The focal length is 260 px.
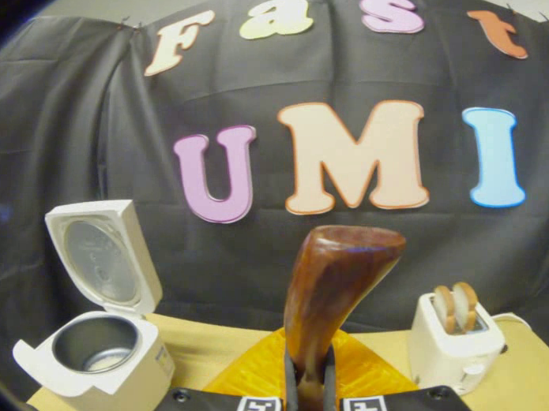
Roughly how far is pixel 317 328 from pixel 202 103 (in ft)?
2.527

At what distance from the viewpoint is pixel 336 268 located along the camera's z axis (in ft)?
0.226

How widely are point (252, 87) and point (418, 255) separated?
688mm

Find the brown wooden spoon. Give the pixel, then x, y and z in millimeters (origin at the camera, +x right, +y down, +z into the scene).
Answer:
(329,289), at (16, 29, 72)

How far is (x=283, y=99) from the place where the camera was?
62.7 centimetres

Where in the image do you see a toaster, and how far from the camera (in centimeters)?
(454, 345), 25.0 centimeters

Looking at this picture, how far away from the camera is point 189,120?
0.710 m

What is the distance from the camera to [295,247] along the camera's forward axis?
2.209 feet

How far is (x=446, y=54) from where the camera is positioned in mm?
492

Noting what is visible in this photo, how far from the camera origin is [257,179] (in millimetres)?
679

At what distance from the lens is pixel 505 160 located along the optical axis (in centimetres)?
46.2

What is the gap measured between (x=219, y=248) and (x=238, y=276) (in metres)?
0.111

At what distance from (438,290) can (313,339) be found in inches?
17.25

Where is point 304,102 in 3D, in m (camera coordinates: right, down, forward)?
(0.069, -0.308, 0.613)

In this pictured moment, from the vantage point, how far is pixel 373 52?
0.556m

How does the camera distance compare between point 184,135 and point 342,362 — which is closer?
point 342,362

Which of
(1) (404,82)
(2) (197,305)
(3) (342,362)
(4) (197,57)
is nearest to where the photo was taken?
(3) (342,362)

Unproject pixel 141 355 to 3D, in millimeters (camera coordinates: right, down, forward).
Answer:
(-228, 262, 301)

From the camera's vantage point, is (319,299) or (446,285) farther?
(446,285)
